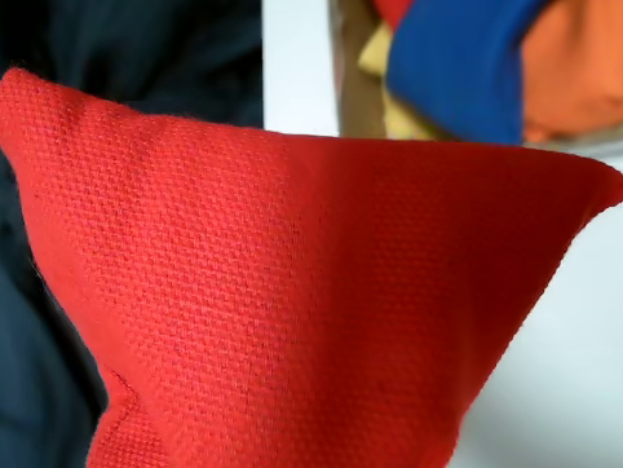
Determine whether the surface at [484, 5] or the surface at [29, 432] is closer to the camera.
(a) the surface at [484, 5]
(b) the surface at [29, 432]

(a) the surface at [484, 5]

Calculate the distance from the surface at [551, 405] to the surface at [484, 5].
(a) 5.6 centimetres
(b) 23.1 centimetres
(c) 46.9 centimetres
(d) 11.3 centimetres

(b) 23.1 centimetres

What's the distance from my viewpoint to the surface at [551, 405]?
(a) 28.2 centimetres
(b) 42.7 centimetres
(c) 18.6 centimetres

(a) 28.2 centimetres

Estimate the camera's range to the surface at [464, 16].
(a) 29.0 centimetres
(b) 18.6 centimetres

(b) 18.6 centimetres

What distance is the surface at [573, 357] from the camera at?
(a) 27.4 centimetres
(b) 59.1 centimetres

(a) 27.4 centimetres

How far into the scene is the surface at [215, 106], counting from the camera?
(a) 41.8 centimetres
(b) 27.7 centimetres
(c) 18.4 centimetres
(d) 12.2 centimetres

(a) 41.8 centimetres

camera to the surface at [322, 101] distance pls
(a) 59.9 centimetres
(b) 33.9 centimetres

(b) 33.9 centimetres

